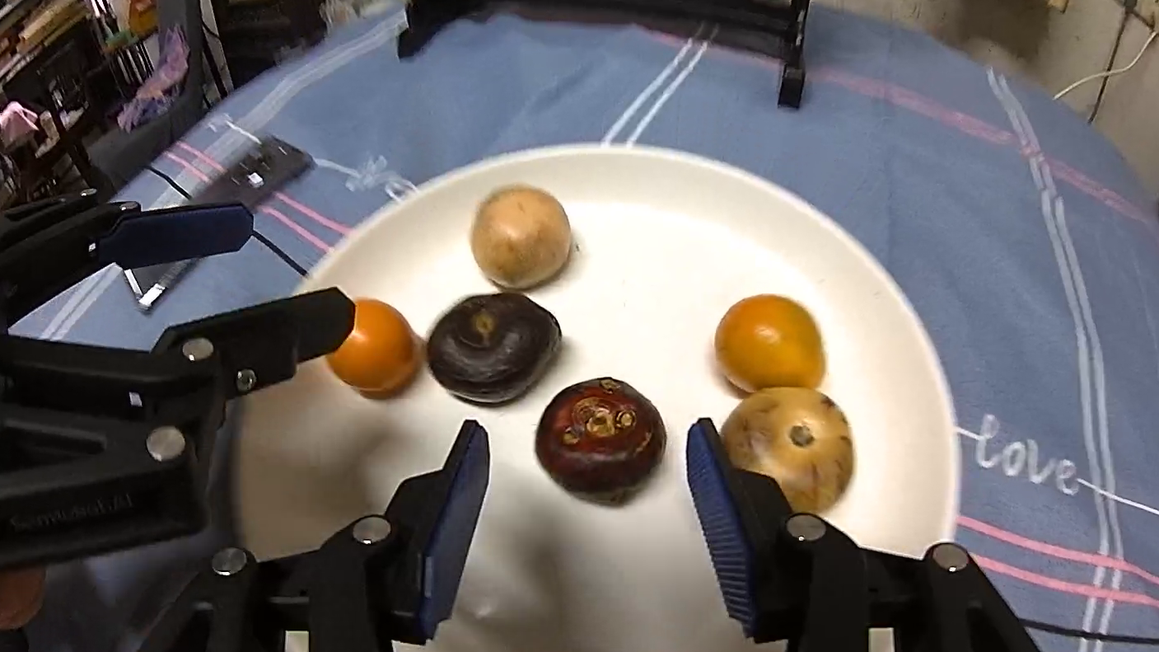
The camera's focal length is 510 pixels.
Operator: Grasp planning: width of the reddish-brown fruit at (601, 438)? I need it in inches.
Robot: 1.6in, roughly.
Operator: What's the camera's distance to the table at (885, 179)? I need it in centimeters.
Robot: Maybe 26.9cm.
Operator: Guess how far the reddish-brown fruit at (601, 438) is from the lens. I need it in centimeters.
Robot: It's about 15.1cm away.
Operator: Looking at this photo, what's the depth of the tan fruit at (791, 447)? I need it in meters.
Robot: I'd say 0.136m.
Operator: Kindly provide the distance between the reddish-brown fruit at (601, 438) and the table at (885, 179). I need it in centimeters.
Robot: Looks like 24.5cm.
